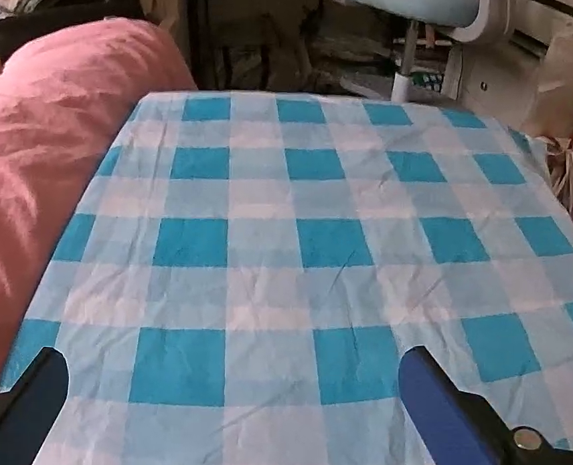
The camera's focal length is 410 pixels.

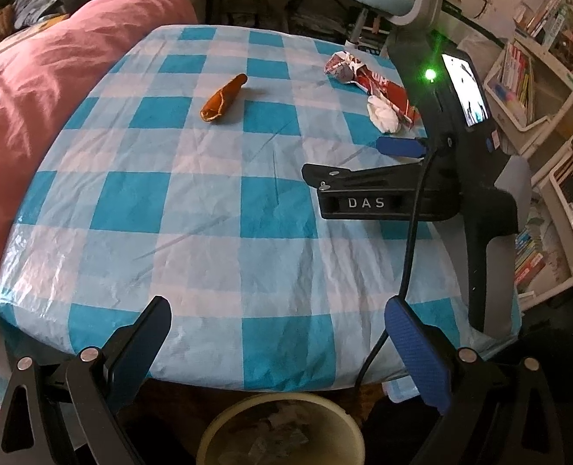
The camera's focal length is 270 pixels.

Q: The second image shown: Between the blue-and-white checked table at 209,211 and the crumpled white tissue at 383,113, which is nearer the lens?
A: the blue-and-white checked table
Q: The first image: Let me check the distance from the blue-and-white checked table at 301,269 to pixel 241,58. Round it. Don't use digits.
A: forty-five inches
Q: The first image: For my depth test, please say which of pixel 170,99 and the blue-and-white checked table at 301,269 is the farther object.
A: pixel 170,99
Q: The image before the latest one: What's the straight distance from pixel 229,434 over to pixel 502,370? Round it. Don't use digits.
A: seven inches
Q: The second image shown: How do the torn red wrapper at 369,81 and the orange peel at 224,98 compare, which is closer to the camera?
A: the orange peel
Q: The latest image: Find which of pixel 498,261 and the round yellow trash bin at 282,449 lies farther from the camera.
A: the round yellow trash bin at 282,449
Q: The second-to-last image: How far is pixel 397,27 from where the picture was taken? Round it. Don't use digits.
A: fifty-six inches
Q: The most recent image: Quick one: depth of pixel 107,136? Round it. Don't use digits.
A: seven inches
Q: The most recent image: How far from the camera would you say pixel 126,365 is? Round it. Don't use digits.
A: three inches
